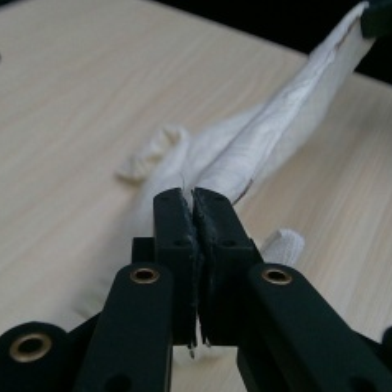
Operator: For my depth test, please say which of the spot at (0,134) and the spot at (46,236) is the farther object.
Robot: The spot at (0,134).
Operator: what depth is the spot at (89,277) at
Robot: 216 millimeters.
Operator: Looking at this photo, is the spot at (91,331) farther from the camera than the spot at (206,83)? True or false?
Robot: False.
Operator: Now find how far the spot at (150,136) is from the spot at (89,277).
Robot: 141 millimeters.
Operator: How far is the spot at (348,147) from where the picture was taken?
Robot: 335 millimeters.
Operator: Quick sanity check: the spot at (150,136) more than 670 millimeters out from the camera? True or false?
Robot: False.
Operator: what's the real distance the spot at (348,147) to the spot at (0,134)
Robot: 304 millimeters.
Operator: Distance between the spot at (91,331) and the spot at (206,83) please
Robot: 344 millimeters.
